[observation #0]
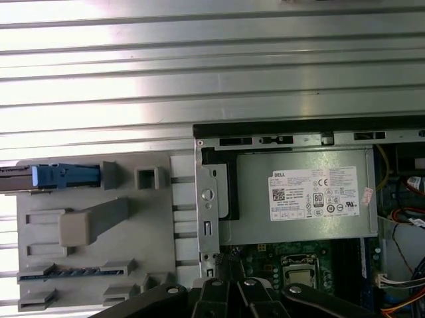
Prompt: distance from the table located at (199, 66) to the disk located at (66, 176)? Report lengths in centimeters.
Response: About 23.5 centimetres.

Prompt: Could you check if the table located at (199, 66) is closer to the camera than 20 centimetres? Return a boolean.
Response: false

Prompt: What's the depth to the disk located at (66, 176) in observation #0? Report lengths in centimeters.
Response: About 25.6 centimetres.

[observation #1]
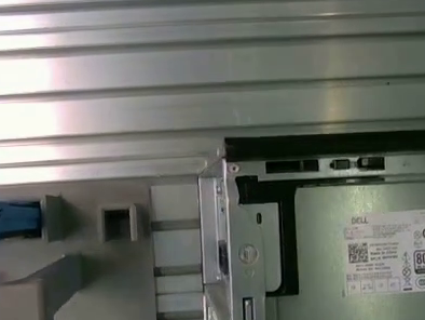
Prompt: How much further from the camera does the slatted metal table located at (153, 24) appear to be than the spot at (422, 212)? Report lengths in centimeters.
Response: Around 15.5 centimetres deeper.

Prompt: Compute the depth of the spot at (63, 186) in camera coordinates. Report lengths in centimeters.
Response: It's roughly 36.0 centimetres from the lens.

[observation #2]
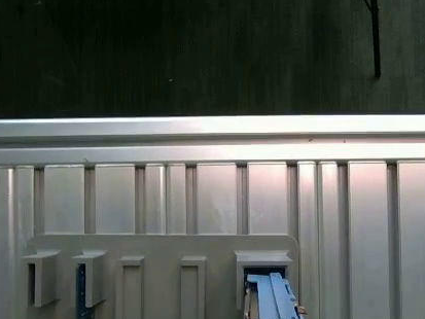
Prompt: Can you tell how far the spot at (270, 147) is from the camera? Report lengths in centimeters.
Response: It's roughly 32.1 centimetres from the lens.

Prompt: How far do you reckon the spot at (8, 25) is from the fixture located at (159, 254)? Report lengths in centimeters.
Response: My estimate is 112.9 centimetres.

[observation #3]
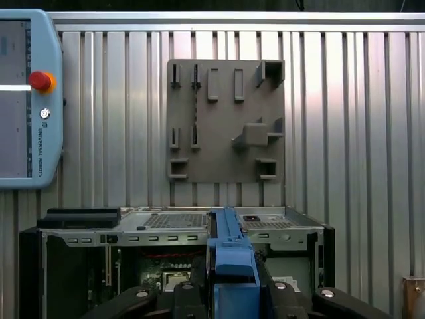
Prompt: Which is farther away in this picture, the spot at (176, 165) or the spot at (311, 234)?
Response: The spot at (176, 165) sits farther back.

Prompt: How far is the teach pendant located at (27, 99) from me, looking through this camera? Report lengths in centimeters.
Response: Around 42.8 centimetres.

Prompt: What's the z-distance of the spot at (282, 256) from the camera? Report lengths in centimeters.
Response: Roughly 31.2 centimetres.

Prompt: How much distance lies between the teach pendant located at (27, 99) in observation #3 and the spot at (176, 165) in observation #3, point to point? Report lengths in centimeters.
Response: Just about 26.7 centimetres.

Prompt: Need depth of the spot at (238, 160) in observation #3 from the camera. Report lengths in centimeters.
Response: Maybe 46.6 centimetres.

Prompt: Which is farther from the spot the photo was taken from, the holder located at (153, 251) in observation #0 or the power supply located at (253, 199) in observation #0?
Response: It's the holder.

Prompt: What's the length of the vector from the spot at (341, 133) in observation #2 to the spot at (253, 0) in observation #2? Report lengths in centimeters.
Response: About 95.6 centimetres, straight-line.

